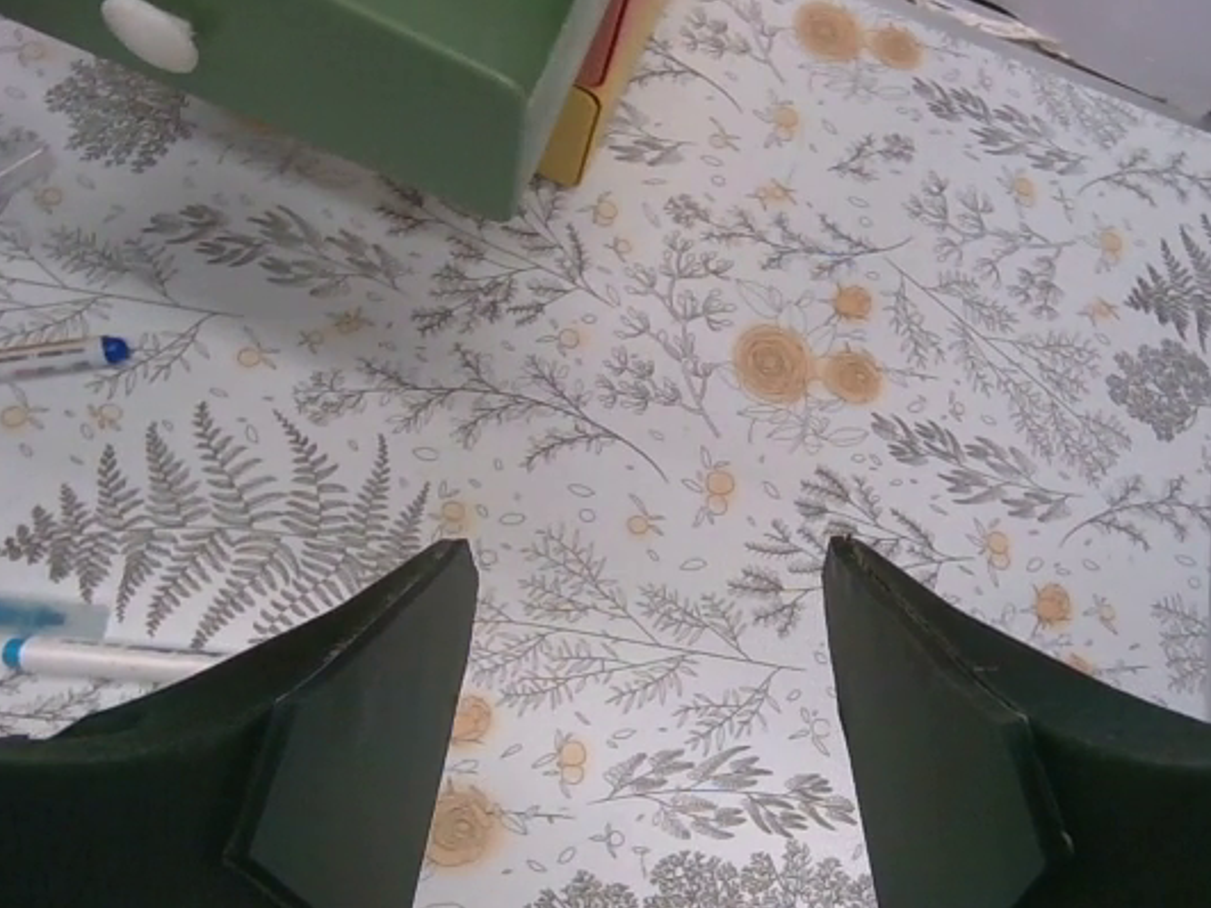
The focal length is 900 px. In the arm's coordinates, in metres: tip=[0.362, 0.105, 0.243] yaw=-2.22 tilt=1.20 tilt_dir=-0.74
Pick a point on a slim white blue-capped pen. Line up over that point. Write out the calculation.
Slim white blue-capped pen: pixel (12, 363)
Going straight down, the gripper lands at: (532, 664)
Gap right in the picture ≈ -0.205 m
Gap up in the picture ≈ 0.107 m
Picture right, in the arm's axes = (cos(yaw), sin(yaw)) = (cos(-2.22), sin(-2.22)) = (-0.605, -0.797)
Picture up, in the arm's axes = (-sin(yaw), cos(yaw)) = (0.797, -0.605)
Move = gap right × picture right + gap up × picture up = -0.205 × (-0.605, -0.797) + 0.107 × (0.797, -0.605) = (0.209, 0.099) m
Target = tip + move = (0.362, 0.105) + (0.209, 0.099) = (0.571, 0.204) m
Length of the move = √(0.209² + 0.099²) = 0.231 m
Lined up before the move (within 0.02 m)? 0.231 ≥ 0.02, so no
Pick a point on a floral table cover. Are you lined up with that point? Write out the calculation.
Floral table cover: pixel (874, 279)
Going straight down, the gripper lands at: (532, 664)
Gap right in the picture ≈ 0.163 m
Gap up in the picture ≈ 0.191 m
Picture right, in the arm's axes = (cos(yaw), sin(yaw)) = (cos(-2.22), sin(-2.22)) = (-0.605, -0.797)
Picture up, in the arm's axes = (-sin(yaw), cos(yaw)) = (0.797, -0.605)
Move = gap right × picture right + gap up × picture up = 0.163 × (-0.605, -0.797) + 0.191 × (0.797, -0.605) = (0.054, -0.245) m
Target = tip + move = (0.362, 0.105) + (0.054, -0.245) = (0.416, -0.140) m
Length of the move = √(0.054² + (-0.245)²) = 0.251 m
Lined up (within 0.02 m)? 0.251 ≥ 0.02, so no
